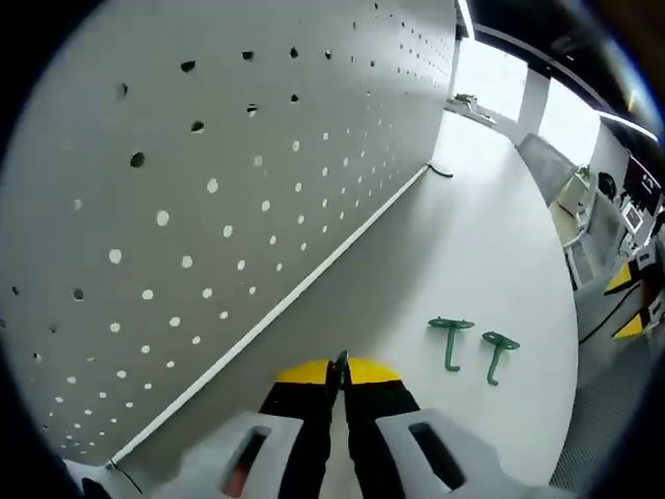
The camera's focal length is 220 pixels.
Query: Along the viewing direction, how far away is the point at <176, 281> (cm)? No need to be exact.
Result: Around 8 cm.
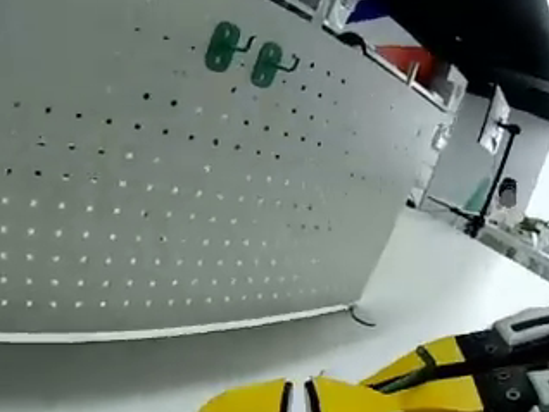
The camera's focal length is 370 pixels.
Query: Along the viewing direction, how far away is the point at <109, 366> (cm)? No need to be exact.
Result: Around 31 cm.
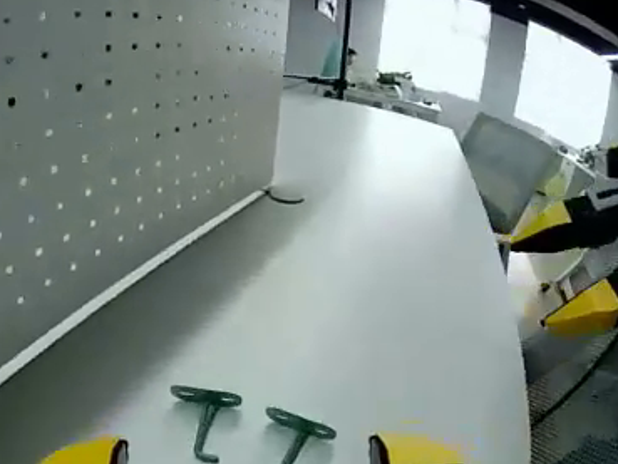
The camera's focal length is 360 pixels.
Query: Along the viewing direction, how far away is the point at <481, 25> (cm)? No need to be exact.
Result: Around 435 cm.
